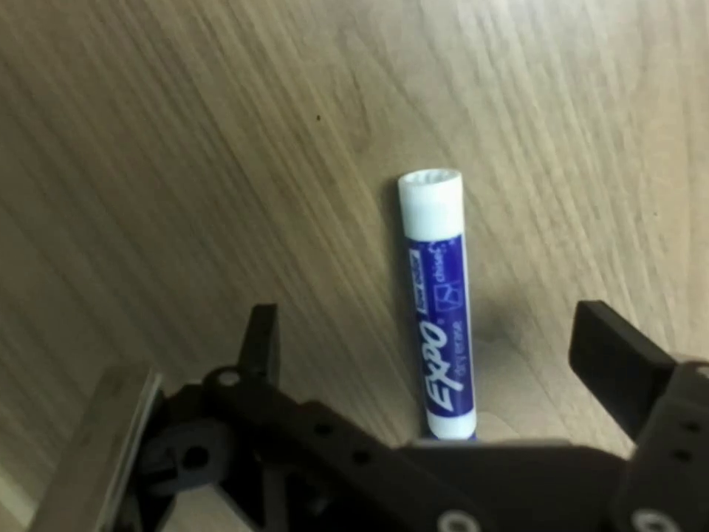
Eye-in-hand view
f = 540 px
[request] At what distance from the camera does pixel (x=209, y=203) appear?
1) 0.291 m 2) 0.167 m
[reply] 2
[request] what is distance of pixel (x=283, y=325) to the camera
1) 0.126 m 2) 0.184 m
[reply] 2
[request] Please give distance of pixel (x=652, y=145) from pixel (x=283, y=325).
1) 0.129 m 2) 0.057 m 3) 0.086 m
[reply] 1
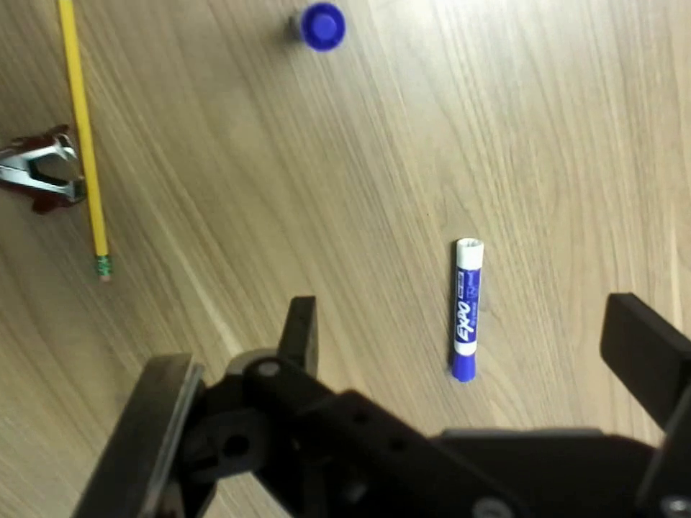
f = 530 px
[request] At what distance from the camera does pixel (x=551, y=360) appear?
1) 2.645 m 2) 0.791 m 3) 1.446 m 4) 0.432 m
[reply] 4
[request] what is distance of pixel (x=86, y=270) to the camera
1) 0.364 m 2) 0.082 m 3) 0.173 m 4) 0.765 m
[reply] 1
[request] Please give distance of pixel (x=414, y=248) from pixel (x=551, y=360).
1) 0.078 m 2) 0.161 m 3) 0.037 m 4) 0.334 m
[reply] 2
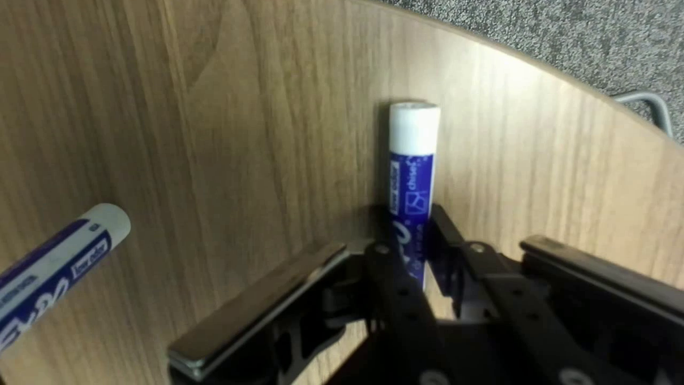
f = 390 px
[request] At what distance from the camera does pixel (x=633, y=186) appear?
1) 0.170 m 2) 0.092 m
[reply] 1
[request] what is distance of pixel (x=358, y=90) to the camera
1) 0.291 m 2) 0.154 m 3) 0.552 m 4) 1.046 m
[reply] 2
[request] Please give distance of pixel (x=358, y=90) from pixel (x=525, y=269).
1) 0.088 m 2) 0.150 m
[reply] 1
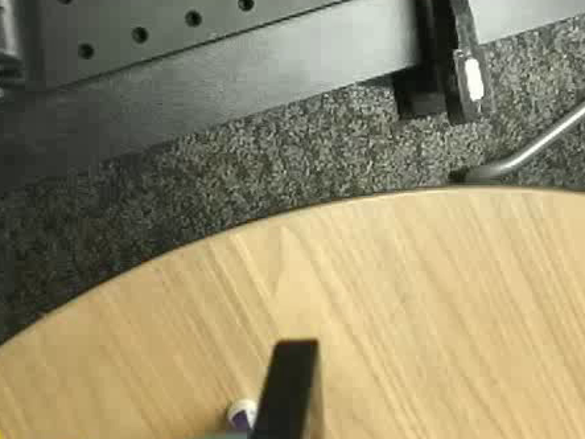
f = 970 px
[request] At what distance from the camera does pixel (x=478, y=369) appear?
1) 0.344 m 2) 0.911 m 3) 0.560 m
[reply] 3
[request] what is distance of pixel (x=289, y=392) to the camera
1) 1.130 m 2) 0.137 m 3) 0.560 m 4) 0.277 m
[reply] 2
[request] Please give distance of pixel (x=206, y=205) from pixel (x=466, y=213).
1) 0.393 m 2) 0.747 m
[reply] 2
